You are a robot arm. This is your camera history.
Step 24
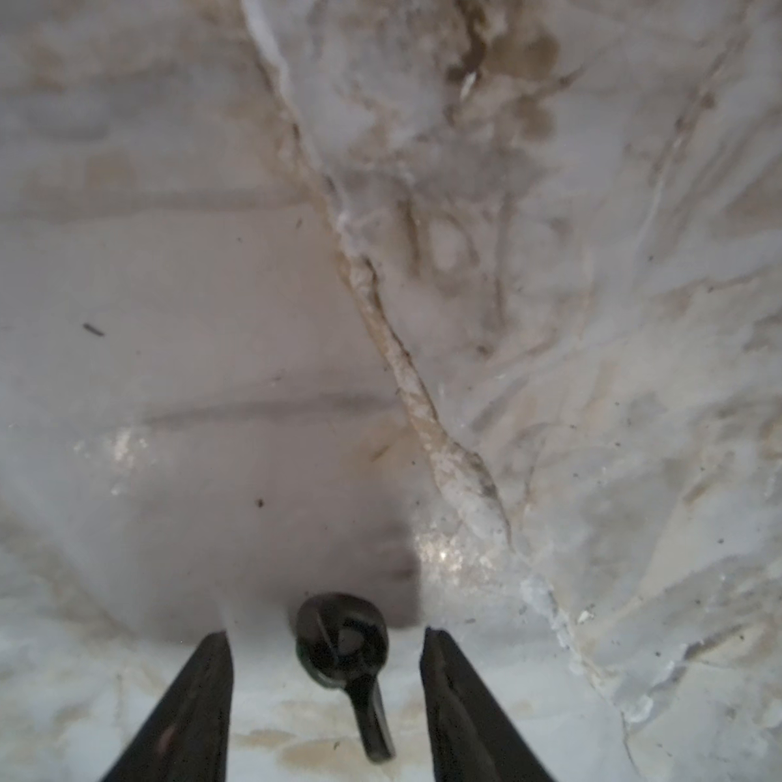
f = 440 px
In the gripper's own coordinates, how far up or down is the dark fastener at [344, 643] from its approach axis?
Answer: Up: 0.3 cm
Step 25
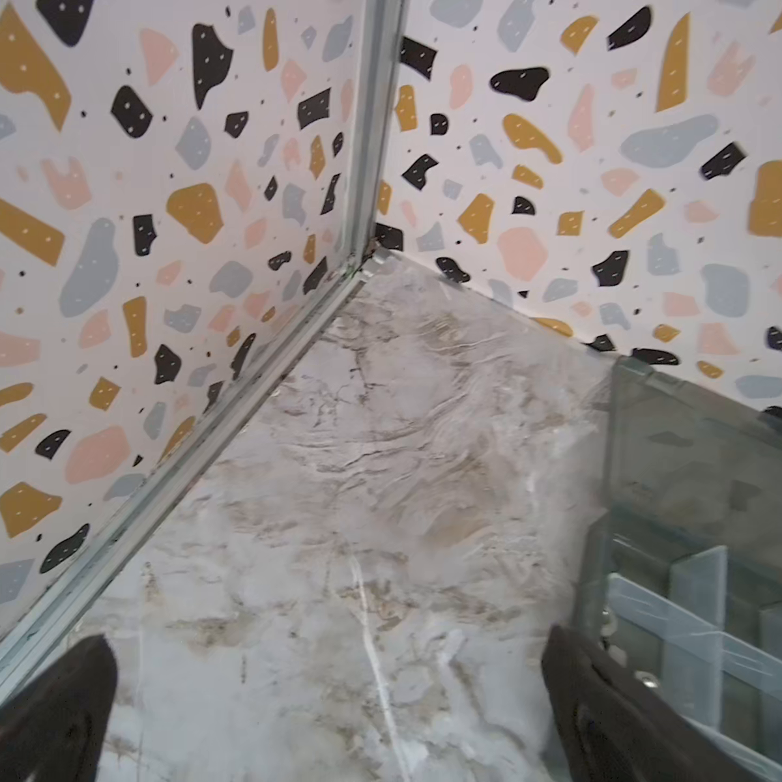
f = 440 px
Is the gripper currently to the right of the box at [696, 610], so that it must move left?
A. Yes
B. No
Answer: B.
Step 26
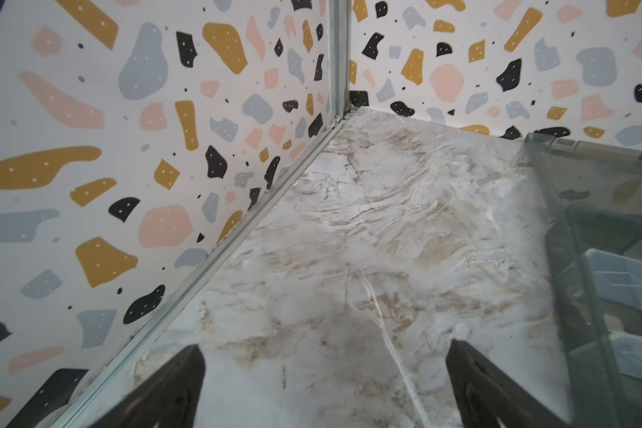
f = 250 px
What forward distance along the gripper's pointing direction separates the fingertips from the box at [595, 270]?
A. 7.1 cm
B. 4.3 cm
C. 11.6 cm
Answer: C.
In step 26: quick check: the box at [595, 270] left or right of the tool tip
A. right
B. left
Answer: A.
